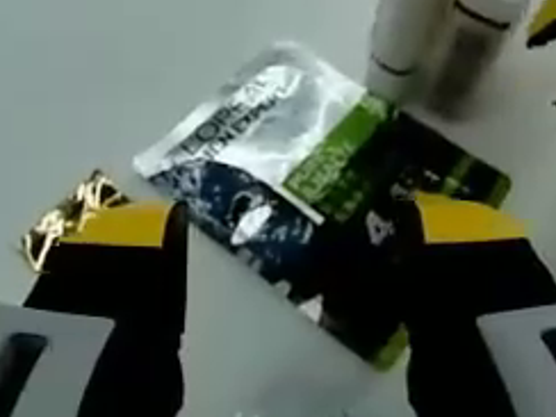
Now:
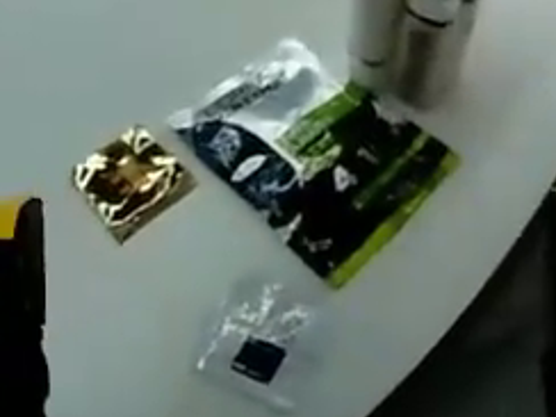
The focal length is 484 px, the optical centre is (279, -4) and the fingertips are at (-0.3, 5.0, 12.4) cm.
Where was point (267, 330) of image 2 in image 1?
out of view
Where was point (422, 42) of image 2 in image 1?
[477, 47]
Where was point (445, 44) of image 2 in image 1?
[503, 49]
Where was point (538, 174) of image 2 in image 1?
out of view
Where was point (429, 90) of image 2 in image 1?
[476, 103]
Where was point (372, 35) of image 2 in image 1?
[405, 36]
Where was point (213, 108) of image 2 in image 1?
[193, 141]
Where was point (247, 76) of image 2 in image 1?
[233, 92]
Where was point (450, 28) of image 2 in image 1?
[511, 29]
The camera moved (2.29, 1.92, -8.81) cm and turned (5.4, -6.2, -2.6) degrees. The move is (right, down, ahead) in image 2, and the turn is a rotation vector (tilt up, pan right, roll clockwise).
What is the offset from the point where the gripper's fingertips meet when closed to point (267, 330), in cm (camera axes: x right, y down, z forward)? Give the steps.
Match in image 1: out of view, so can't triangulate
Depth by eye ≈ 20.7 cm
Right of the camera ≈ -0.6 cm
Down from the camera ≈ 17.3 cm
Offset = (right, down, depth) − fingertips = (-0.6, 17.3, 20.7) − (-0.3, 5.0, 12.4) = (-0.3, 12.3, 8.3) cm
Between the fingers? no
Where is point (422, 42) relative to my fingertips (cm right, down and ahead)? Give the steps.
Match in image 1: (477, 47)
Lens distortion: noticeable, but triangulation still works here
With the camera's turn undone = (477, 47) rotated by (-5.4, 6.2, 2.6) degrees = (541, 109)
Disparity in x = 541 − 422 = 119 px
Pixels from centre = 541 − 279 = 262 px
Depth = (focal length × move right − pixels from centre × move ahead) ÷ disparity = (484 × 2.29 − 262 × (-8.81)) ÷ 119 = (1108.36 − (-2308.22)) ÷ 119 = 3416.58 ÷ 119 = 28.7 cm
Right of the camera ≈ 8.8 cm
Down from the camera ≈ 2.8 cm
Offset = (right, down, depth) − fingertips = (8.8, 2.8, 28.7) − (-0.3, 5.0, 12.4) = (9.1, -2.2, 16.3) cm
Between the fingers? no
